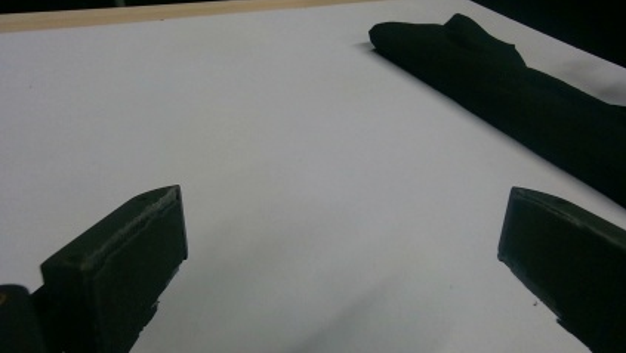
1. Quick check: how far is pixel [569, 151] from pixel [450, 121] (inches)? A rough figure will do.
Around 4 in
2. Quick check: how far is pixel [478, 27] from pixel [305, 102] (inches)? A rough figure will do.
Around 12 in
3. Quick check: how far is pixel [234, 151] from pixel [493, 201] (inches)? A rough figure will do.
Around 8 in
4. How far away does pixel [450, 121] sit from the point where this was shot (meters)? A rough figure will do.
Around 0.31 m
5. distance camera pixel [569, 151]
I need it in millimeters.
Around 282 mm
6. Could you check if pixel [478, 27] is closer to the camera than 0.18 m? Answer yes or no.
No
